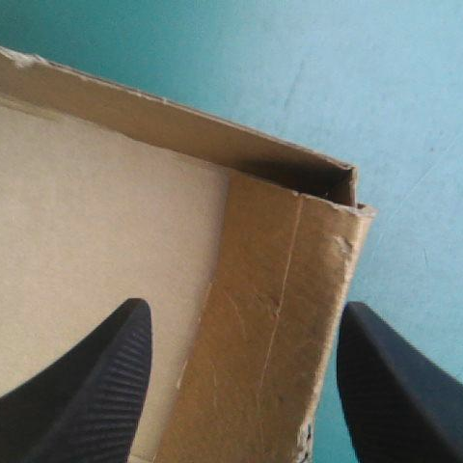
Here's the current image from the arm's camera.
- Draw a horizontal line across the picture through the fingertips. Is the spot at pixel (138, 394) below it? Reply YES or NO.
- YES.
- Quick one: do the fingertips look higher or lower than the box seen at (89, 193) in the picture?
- The fingertips are lower in the picture.
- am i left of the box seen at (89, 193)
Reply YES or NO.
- NO
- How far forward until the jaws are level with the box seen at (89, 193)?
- 0.145 m more.
